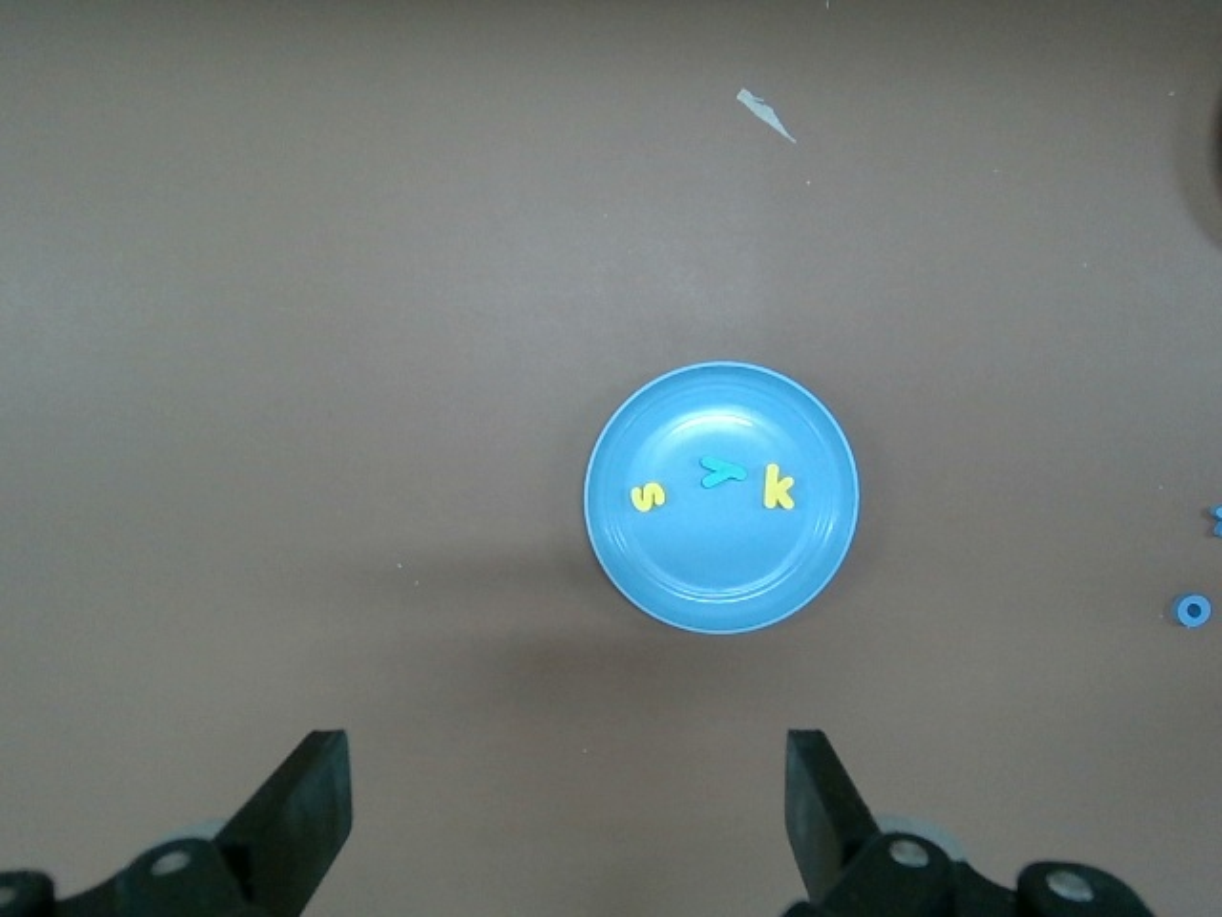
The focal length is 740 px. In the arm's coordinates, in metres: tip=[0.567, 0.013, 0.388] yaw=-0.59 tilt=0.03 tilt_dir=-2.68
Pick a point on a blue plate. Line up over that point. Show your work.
Blue plate: pixel (722, 497)
Where the gripper would land: (611, 493)
Gap right in the image ≈ 0.082 m
Gap up in the image ≈ -0.006 m
Image right, in the arm's axes = (cos(yaw), sin(yaw)) = (cos(-0.59), sin(-0.59)) = (0.831, -0.556)
Image up, in the arm's axes = (-sin(yaw), cos(yaw)) = (0.556, 0.831)
Move = gap right × image right + gap up × image up = 0.082 × (0.831, -0.556) + (-0.006) × (0.556, 0.831) = (0.065, -0.051) m
Goal = tip + move = (0.567, 0.013) + (0.065, -0.051) = (0.632, -0.038) m
Length of the move = √(0.065² + (-0.051)²) = 0.083 m
Lined up before moving (within 0.02 m)? 0.083 ≥ 0.02, so no
